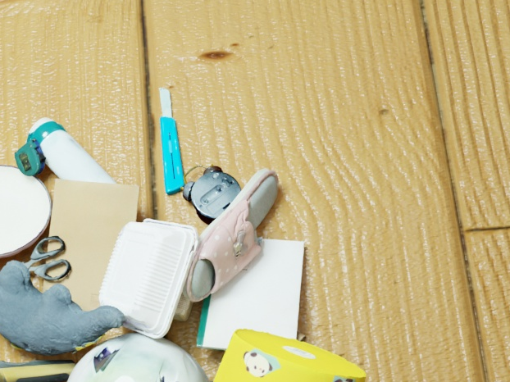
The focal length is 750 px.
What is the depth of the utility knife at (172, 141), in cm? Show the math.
Edges: (166, 88), (175, 193)
Actual span across the line of sight ≈ 18.2 cm
Span in the image = sqrt((175 - 166)^2 + (193 - 88)^2) = 105 px
Depth = focal length * actual span / span in the image = 750 * 18.2 / 105 = 130.0 cm
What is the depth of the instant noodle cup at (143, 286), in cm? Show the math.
Edges: (165, 221), (128, 328)
Actual span across the line of sight ≈ 16.9 cm
Span in the image = sqrt((165 - 128)^2 + (328 - 221)^2) = 113 px
Depth = focal length * actual span / span in the image = 750 * 16.9 / 113 = 112.2 cm
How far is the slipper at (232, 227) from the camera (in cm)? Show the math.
Edges: (277, 191), (186, 292)
Actual span across the line of sight ≈ 21.3 cm
Span in the image = sqrt((277 - 186)^2 + (292 - 191)^2) = 136 px
Depth = focal length * actual span / span in the image = 750 * 21.3 / 136 = 117.5 cm
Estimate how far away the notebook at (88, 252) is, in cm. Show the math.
Edges: (91, 182), (91, 309)
Actual span across the line of sight ≈ 20.5 cm
Span in the image = 309 - 182 = 127 px
Depth = focal length * actual span / span in the image = 750 * 20.5 / 127 = 121.1 cm
